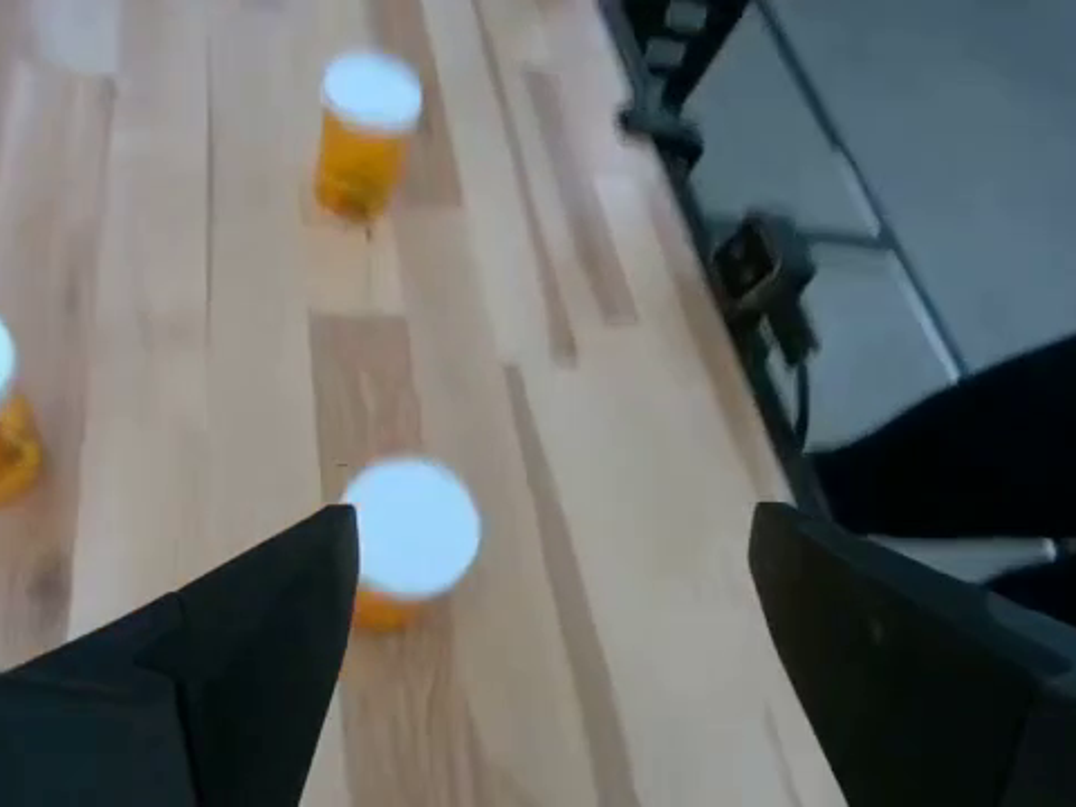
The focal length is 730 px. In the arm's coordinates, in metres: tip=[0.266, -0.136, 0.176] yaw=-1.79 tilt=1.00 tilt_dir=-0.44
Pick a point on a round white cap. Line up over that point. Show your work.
Round white cap: pixel (368, 79)
Spot straight below the gripper: (352, 752)
Gap right in the picture ≈ -0.039 m (measured in the arm's xy plane; from this camera angle, the point appears right of the landing spot)
Gap up in the picture ≈ 0.262 m
Picture right, in the arm's axes = (cos(yaw), sin(yaw)) = (cos(-1.79), sin(-1.79)) = (-0.217, -0.976)
Picture up, in the arm's axes = (-sin(yaw), cos(yaw)) = (0.976, -0.217)
Move = gap right × picture right + gap up × picture up = -0.039 × (-0.217, -0.976) + 0.262 × (0.976, -0.217) = (0.264, -0.019) m
Target = tip + move = (0.266, -0.136) + (0.264, -0.019) = (0.530, -0.155) m
Distance to move = √(0.264² + (-0.019)²) = 0.265 m
Already lined up (within 0.02 m)? 0.265 ≥ 0.02, so no
